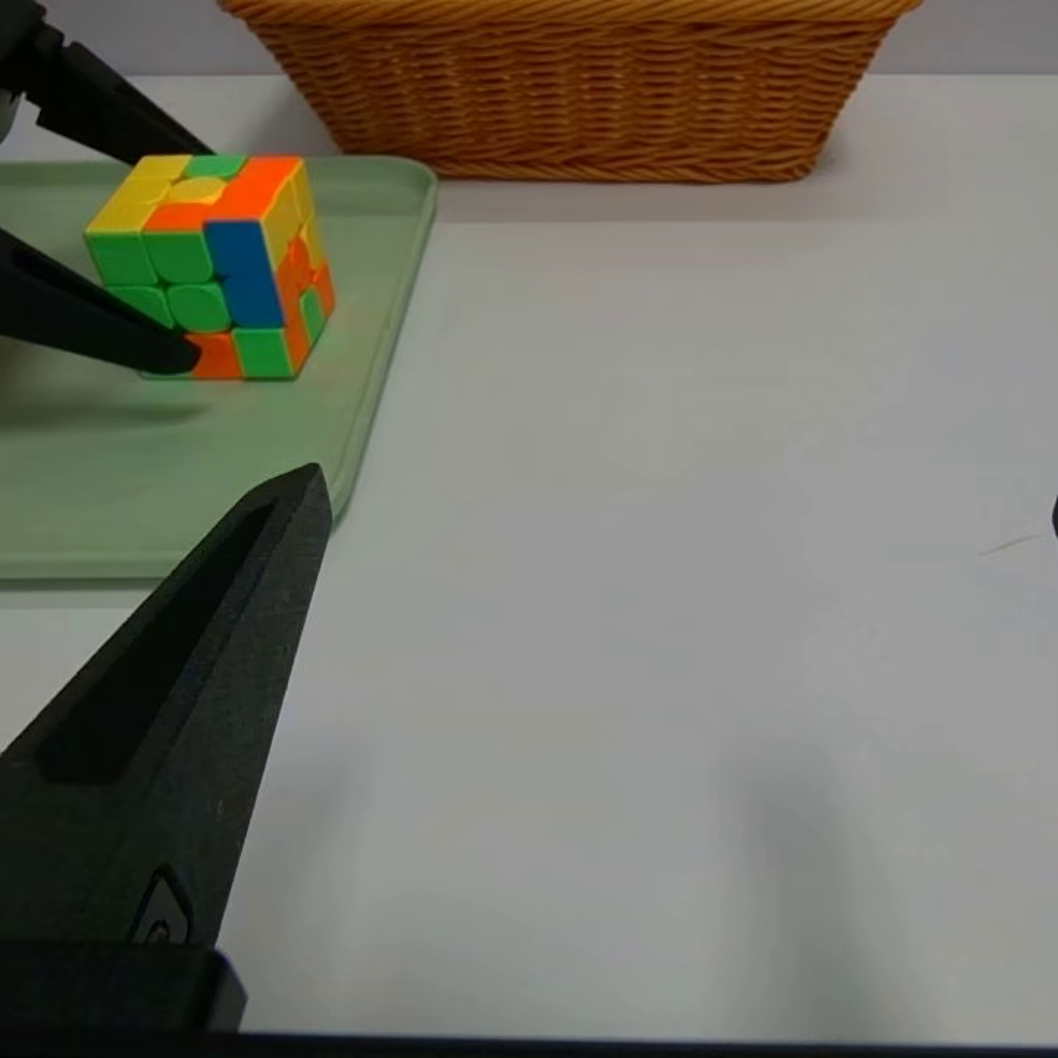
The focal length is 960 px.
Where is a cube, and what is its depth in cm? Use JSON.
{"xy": [204, 244], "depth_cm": 29.0}
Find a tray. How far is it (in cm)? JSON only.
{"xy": [21, 465], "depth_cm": 29.4}
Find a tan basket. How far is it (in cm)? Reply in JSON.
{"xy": [512, 90], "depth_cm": 41.0}
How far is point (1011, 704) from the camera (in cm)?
22.9
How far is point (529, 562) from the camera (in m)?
0.27
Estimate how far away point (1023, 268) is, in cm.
39.0
